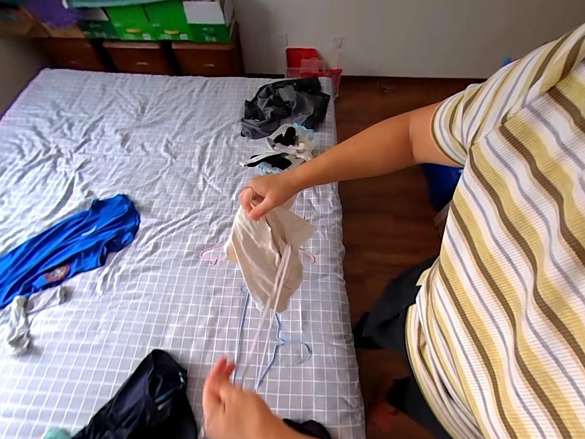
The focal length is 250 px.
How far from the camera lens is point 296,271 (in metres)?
0.561

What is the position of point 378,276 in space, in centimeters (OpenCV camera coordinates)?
(50.3, 33.4, 143.7)

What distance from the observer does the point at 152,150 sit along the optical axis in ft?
4.070

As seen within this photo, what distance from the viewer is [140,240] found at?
984 mm

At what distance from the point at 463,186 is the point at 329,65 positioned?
236.7 cm

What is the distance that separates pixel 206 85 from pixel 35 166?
0.960 m

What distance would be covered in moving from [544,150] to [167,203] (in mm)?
1164

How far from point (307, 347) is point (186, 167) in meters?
0.957

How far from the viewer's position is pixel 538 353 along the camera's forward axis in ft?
0.579

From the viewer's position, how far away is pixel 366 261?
1.488 metres

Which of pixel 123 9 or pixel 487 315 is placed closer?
pixel 487 315

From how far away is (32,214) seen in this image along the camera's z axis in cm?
106.0

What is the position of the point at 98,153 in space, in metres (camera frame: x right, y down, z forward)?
(-0.974, -0.331, 1.232)

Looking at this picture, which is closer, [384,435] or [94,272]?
[94,272]

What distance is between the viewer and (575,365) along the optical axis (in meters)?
0.162

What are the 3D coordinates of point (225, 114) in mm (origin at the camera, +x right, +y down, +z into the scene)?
(-376, -590, 1379)

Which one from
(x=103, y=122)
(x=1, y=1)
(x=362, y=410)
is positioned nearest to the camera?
(x=362, y=410)

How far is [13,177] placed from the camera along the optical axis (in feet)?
3.772

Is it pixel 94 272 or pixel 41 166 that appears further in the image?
pixel 41 166

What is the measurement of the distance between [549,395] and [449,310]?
3.25 inches

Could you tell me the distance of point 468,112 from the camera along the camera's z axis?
0.266 metres

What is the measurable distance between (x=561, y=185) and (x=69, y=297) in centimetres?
124.4

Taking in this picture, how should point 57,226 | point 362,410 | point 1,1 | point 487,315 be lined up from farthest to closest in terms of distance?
point 1,1, point 57,226, point 362,410, point 487,315
